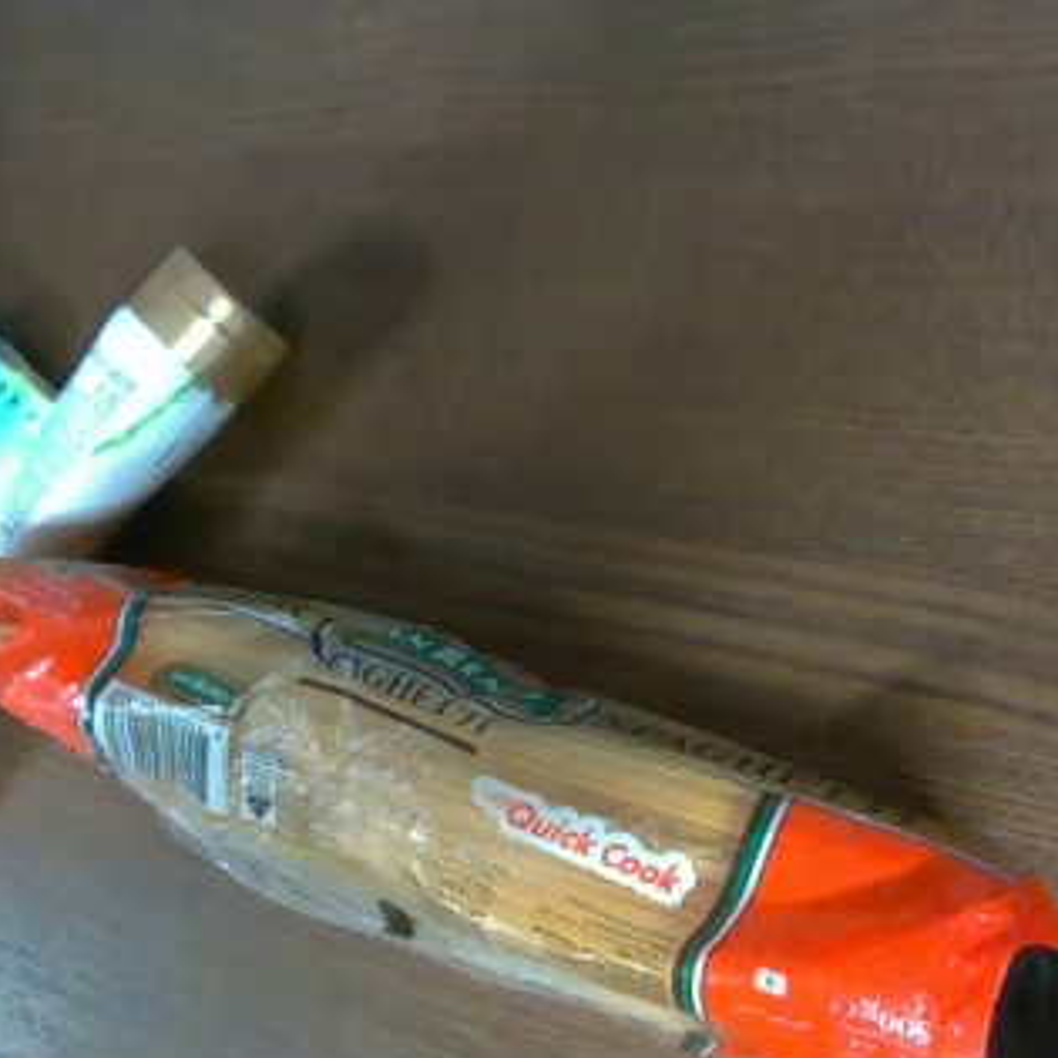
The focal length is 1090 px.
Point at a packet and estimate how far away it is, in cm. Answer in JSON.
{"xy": [616, 861], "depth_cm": 22.6}
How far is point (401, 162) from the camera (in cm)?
37.7
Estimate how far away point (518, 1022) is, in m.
0.278
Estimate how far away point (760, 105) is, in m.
0.323
